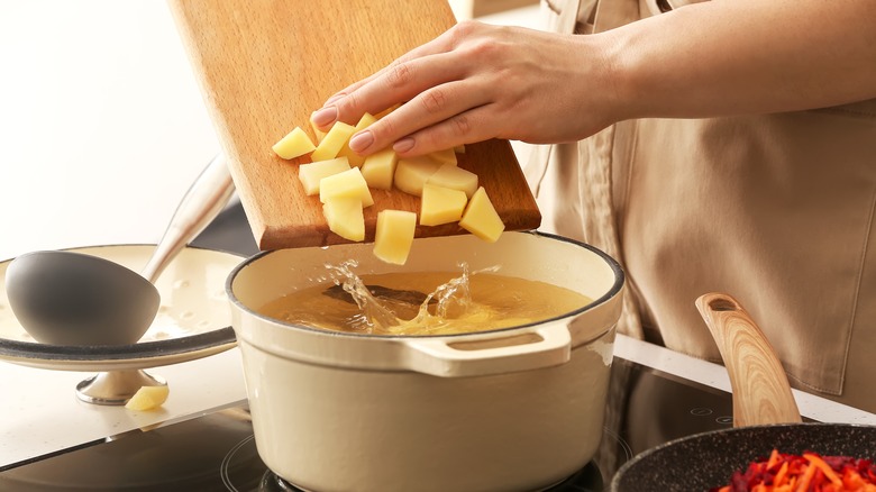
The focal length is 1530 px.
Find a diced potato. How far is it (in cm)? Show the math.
Pixel: (482, 217)
Edge pixels: (473, 196), (492, 242)
Apparent span = sqrt((492 - 473)^2 + (242 - 196)^2) = 50 px
True span ≈ 3.2 cm
Depth = focal length * true span / apparent span = 1530 * 3.2 / 50 = 97.9 cm
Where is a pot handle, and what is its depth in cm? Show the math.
Pixel: (491, 353)
Edge pixels: (408, 361), (571, 345)
Apparent span = sqrt((571 - 408)^2 + (361 - 345)^2) = 164 px
True span ≈ 8.8 cm
Depth = focal length * true span / apparent span = 1530 * 8.8 / 164 = 82.1 cm
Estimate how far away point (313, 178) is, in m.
0.982
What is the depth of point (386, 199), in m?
1.007
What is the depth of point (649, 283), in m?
1.291
